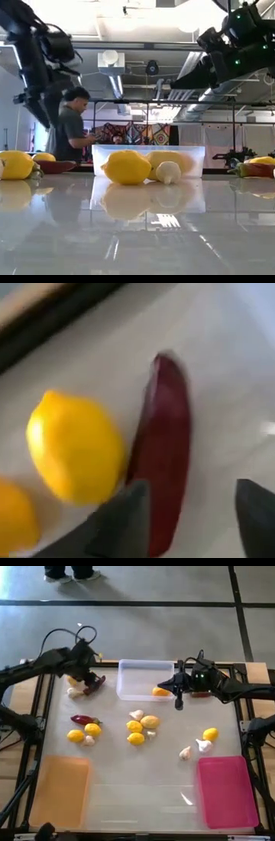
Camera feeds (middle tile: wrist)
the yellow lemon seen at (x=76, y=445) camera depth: 169 mm
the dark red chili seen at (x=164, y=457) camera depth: 186 mm
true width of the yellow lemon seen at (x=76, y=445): 59 mm
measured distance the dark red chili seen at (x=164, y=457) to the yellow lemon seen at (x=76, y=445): 50 mm
